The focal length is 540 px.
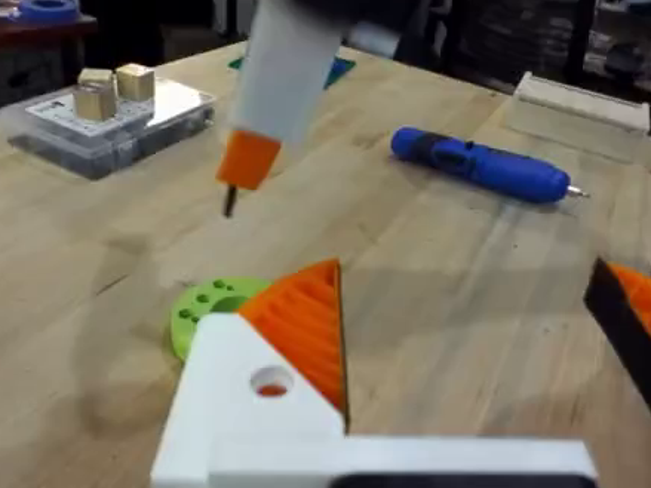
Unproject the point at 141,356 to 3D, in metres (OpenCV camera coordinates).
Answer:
(-0.120, 0.074, 0.356)

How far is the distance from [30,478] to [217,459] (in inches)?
10.03

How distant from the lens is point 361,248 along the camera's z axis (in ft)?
1.59

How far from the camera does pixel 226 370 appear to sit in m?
0.11

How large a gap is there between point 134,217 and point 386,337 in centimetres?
24.9

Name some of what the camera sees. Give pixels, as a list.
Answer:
- screw [229,203]

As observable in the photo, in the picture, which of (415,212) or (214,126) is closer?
(415,212)

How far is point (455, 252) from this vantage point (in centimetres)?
49.5

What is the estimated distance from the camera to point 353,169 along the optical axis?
0.61 metres

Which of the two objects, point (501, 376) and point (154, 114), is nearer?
point (501, 376)

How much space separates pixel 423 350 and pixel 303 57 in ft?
0.81

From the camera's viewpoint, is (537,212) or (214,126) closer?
(537,212)

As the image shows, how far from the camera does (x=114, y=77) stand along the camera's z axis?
564 mm

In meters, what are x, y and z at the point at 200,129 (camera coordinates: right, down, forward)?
(-0.146, -0.134, 0.641)

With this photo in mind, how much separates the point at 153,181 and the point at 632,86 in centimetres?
166.3

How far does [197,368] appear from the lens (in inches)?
4.34

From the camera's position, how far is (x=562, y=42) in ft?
5.54

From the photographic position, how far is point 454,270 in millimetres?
473
